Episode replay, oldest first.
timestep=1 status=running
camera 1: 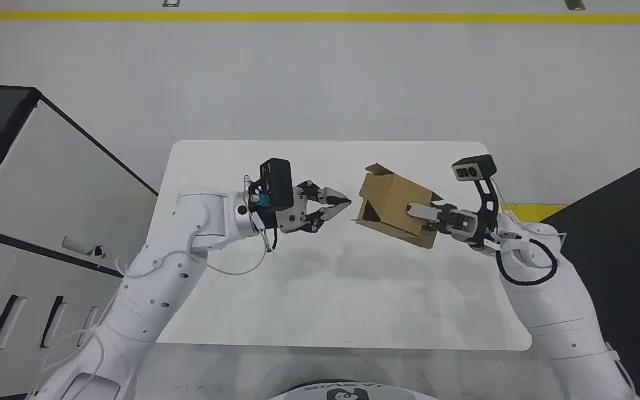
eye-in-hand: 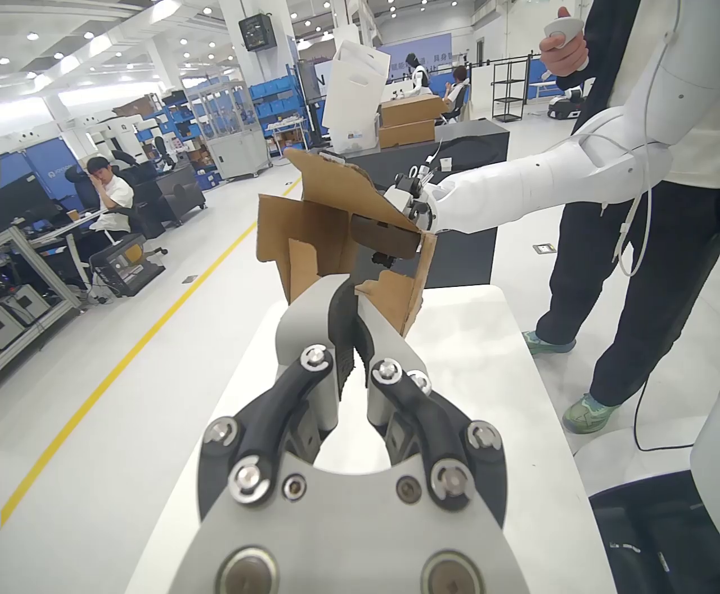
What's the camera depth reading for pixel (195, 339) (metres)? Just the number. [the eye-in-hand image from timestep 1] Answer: 1.75
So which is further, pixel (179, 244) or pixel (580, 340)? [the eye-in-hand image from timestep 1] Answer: pixel (179, 244)
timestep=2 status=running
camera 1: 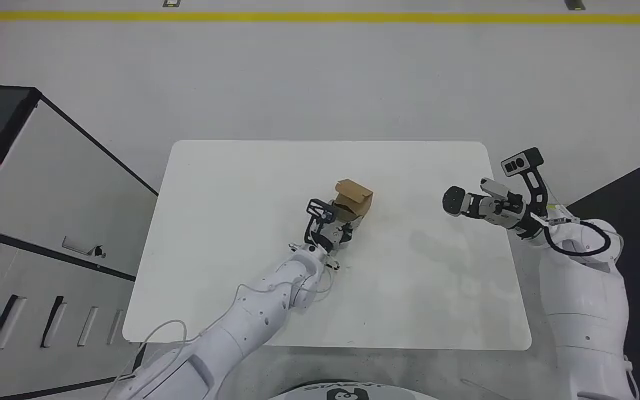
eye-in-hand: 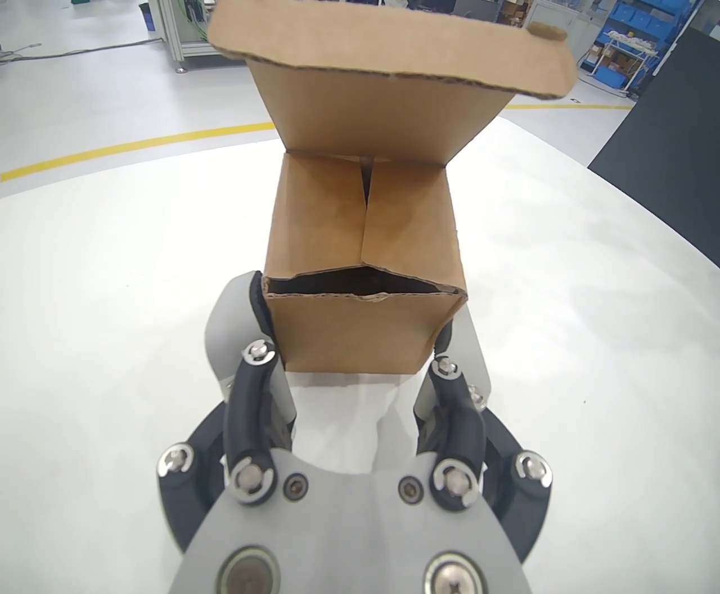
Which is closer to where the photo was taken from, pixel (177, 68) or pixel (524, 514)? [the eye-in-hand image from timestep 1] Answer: pixel (524, 514)
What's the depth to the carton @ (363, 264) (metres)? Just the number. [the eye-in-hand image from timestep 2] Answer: 0.10
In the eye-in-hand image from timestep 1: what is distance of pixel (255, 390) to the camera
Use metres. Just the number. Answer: 0.54
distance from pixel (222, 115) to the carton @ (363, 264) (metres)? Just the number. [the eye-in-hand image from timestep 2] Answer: 2.12
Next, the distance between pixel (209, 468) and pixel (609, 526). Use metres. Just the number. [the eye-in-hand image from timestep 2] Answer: 0.19
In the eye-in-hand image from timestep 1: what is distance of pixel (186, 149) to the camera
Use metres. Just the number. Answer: 4.86
